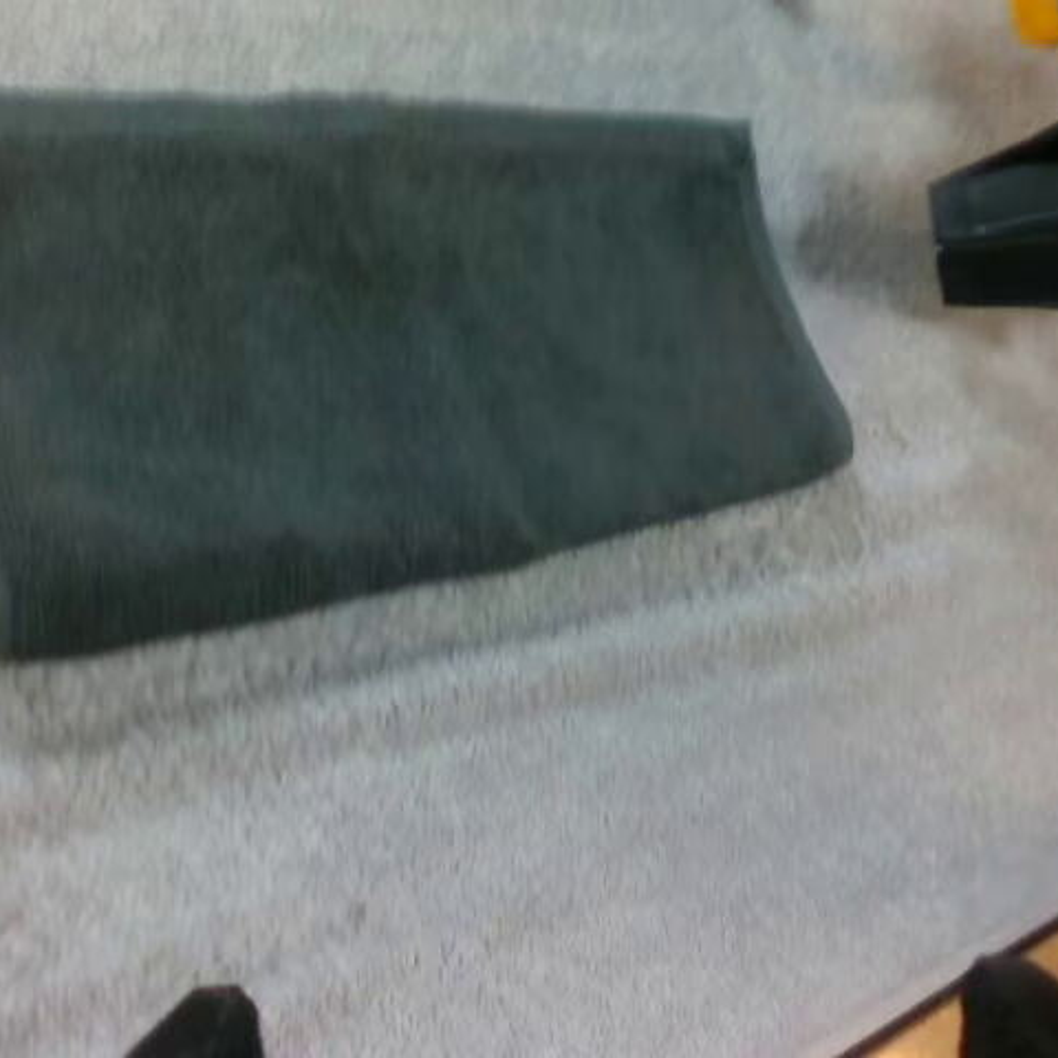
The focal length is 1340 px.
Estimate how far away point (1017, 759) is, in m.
0.514
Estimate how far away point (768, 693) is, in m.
0.442
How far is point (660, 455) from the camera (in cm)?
42.0
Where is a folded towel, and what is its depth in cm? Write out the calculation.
Location: (353, 355)
Edges: (314, 95), (410, 582)
Apparent size = sqrt((410 - 314)**2 + (582 - 95)**2) = 496 px
Physical size ~ 14.3 cm
Distance = focal length * physical size / apparent size = 1340 * 14.3 / 496 = 38.6 cm
